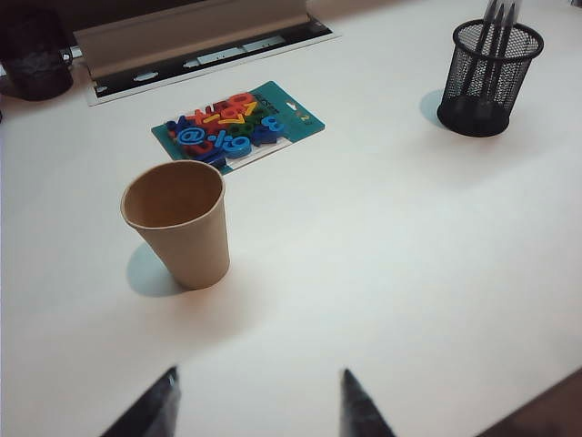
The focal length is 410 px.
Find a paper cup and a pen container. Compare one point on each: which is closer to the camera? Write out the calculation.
Paper cup: pixel (173, 204), depth ~ 35.3 cm
Pen container: pixel (492, 58), depth ~ 40.8 cm
Comparison: 35.3 < 40.8
Closer to the camera: paper cup
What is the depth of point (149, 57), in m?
0.643
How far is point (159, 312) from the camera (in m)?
0.348
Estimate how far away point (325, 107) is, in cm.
53.5
